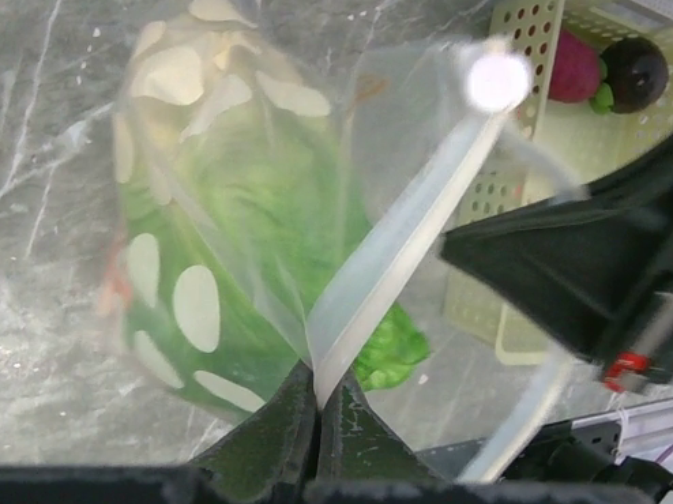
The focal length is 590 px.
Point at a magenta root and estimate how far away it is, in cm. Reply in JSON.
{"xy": [575, 67], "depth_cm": 48.2}
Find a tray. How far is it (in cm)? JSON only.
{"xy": [541, 22], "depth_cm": 42.5}
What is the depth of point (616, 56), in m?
0.506
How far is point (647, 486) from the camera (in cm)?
54.2
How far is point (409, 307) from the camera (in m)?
0.511
